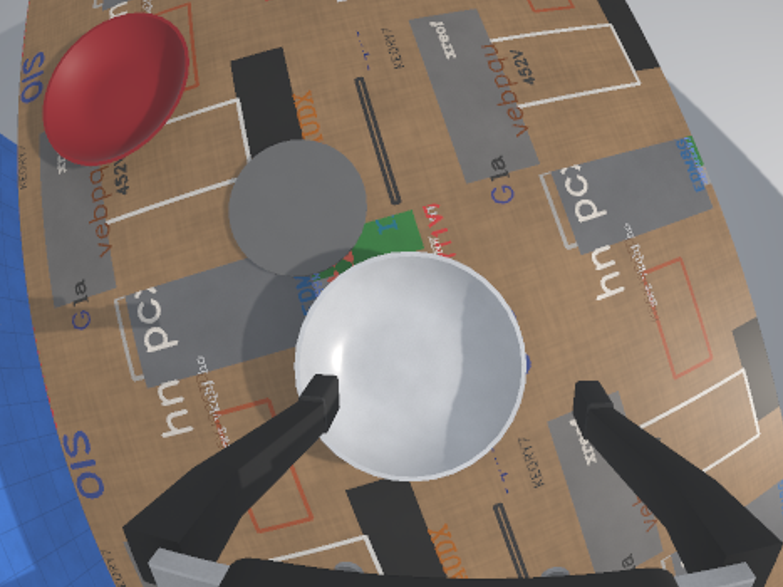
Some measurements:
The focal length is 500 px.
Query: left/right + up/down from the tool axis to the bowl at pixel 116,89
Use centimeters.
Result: Left: 26.4 centimeters; up: 14.9 centimeters
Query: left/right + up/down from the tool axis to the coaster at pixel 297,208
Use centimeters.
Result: Left: 10.7 centimeters; up: 5.4 centimeters
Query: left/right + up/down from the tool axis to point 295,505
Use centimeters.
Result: Left: 10.6 centimeters; down: 13.3 centimeters
